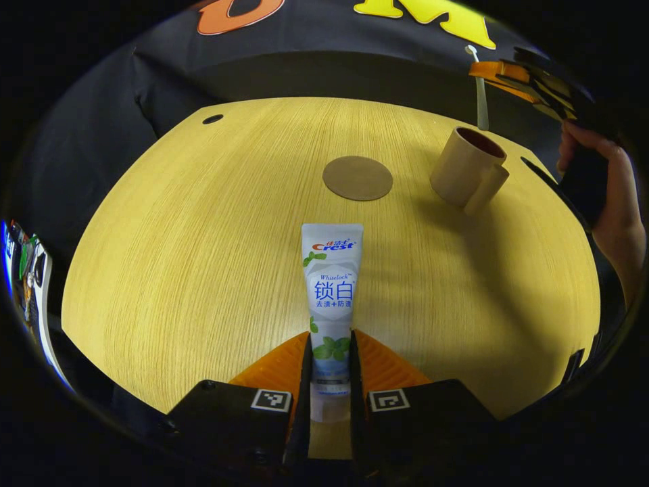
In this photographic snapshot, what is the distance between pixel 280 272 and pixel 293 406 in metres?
0.147

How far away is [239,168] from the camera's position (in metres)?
0.273

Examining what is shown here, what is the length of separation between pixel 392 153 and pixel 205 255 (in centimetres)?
30.5

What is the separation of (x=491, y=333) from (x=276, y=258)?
247 millimetres

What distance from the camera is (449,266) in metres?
0.201

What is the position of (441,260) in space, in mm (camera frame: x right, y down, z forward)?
(124, 19, 205)

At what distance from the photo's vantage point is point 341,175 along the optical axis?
0.264 metres

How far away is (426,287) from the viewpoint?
189 millimetres

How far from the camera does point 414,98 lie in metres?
0.432

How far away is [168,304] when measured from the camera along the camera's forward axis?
0.562 feet

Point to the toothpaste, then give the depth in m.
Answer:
(333, 304), 0.118 m

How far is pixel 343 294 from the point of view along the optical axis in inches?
4.71

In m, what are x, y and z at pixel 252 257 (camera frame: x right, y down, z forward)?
(-0.071, 0.015, 0.204)

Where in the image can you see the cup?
(466,166)

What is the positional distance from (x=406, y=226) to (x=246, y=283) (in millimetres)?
182

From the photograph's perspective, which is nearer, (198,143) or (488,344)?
(488,344)

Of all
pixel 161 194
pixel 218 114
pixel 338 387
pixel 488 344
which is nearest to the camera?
pixel 338 387

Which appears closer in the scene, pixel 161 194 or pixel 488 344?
pixel 488 344

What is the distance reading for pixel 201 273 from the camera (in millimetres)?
190
